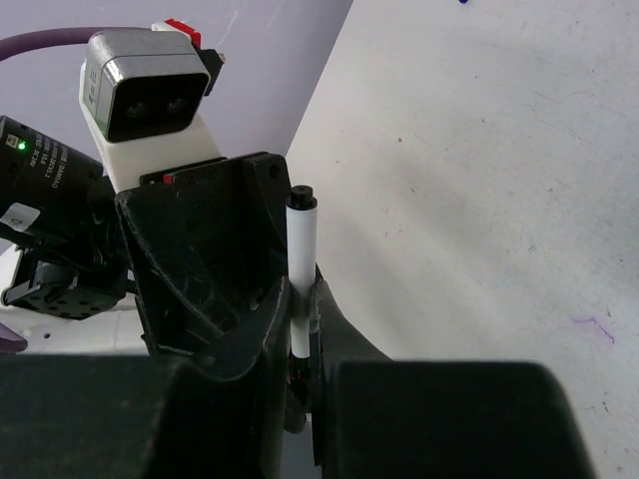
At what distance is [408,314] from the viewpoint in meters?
0.385

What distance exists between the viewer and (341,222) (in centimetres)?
50.6

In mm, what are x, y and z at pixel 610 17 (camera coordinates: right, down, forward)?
(203, -159, 271)

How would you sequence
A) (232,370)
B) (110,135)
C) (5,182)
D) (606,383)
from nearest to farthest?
(232,370) → (110,135) → (5,182) → (606,383)

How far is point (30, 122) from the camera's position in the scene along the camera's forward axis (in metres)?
0.546

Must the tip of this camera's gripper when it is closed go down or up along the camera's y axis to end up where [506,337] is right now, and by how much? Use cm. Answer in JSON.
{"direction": "down", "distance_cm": 5.4}

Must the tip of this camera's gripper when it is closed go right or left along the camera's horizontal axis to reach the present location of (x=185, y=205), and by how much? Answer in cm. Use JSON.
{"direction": "left", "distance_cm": 5.4}

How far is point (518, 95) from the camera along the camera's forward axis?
0.321 metres

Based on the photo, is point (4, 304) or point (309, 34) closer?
point (4, 304)

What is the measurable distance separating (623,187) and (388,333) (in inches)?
9.35

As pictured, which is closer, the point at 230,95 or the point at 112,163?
the point at 112,163

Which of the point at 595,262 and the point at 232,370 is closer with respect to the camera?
the point at 232,370

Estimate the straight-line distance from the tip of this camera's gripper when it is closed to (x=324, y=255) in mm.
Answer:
378

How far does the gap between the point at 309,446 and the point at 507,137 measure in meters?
0.420

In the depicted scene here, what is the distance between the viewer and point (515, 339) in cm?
29.1

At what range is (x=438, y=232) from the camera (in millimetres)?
369

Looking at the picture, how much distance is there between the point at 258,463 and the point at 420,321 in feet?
1.031

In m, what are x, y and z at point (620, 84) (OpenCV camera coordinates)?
(0.201, -0.108, 0.258)

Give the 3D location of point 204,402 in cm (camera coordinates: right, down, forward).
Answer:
(-1.4, 1.9, 4.7)

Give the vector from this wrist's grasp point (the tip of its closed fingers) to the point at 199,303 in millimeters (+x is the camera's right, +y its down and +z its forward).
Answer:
(-46, 9, 20)

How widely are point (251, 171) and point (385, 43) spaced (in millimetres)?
384

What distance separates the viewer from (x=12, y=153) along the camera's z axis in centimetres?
19.2

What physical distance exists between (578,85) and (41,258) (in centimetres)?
38.6

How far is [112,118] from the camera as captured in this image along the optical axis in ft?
0.515

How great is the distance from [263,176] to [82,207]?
0.109 meters

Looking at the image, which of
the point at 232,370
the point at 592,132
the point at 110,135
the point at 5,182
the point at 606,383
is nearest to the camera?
the point at 232,370

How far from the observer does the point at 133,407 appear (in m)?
0.033
